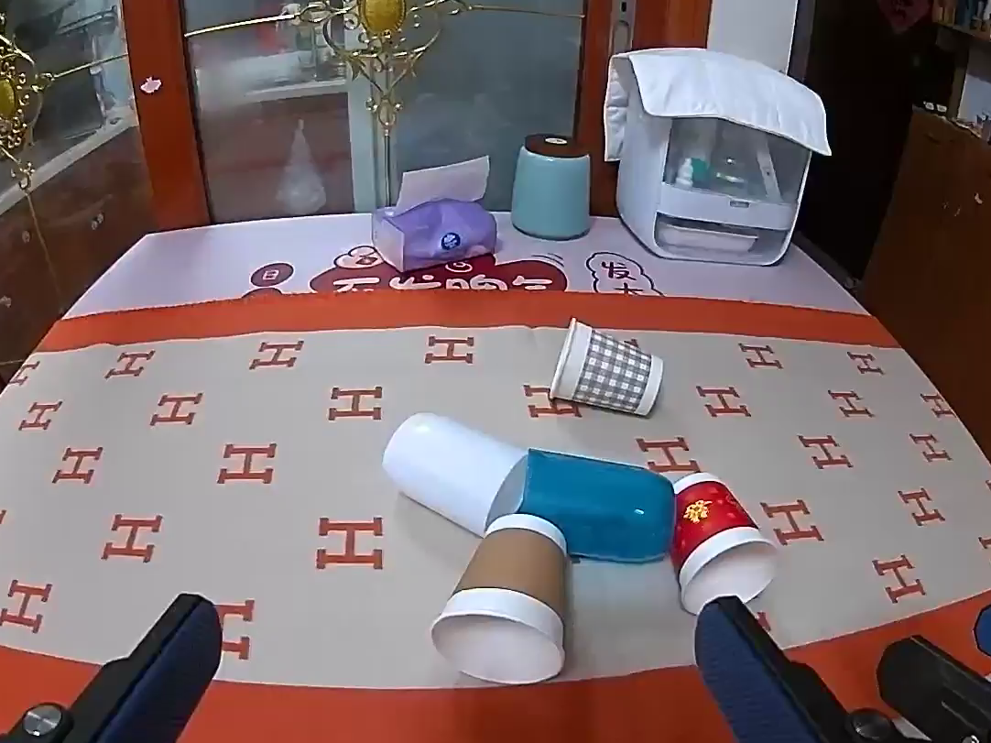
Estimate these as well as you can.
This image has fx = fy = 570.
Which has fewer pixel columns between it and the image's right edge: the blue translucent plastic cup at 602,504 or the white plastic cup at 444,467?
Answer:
the blue translucent plastic cup
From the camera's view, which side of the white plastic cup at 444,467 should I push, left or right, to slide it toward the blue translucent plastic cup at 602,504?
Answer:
left
